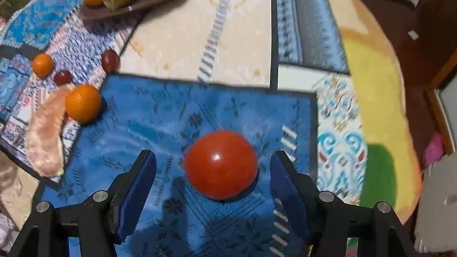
What does the red tomato measure across in meters?
0.047
distance the red tomato at column 220, row 164 and the yellow-and-green blanket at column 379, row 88
Give it in meters.
0.202
How far into the scene is the yellow-and-green blanket, counting from the camera in meters?
0.186
I want to know how far the patterned cloth is from the camera. Give it in meters.
0.180
